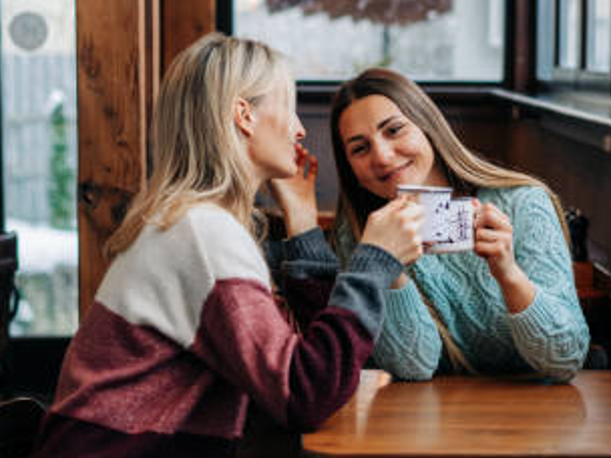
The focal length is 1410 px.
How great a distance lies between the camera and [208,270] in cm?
196

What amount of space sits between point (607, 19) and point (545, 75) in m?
1.31

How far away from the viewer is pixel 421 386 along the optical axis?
2416 mm

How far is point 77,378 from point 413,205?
1.88ft

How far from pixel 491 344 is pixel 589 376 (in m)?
0.22

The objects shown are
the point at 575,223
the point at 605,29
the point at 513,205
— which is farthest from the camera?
the point at 605,29

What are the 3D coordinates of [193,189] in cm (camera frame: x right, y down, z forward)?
(-17, -6, 212)

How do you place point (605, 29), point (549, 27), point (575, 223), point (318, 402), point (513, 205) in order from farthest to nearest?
1. point (549, 27)
2. point (605, 29)
3. point (575, 223)
4. point (513, 205)
5. point (318, 402)

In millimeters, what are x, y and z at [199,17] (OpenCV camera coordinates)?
(-436, -880, 5948)

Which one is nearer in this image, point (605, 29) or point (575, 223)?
point (575, 223)

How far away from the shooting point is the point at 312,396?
196 cm

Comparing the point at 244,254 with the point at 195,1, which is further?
the point at 195,1

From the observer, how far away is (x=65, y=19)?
5961 millimetres

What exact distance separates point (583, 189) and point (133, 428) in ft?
8.90

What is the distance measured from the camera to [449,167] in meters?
2.75

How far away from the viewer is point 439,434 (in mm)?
2031

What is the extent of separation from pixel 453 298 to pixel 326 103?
145 inches

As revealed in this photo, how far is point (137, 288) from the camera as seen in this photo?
2.00 metres

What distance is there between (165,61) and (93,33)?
2.73m

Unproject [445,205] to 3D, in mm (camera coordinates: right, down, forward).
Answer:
(219, -36, 2202)

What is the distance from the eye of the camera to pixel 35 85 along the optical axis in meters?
6.01

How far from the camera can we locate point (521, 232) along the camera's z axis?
2589mm
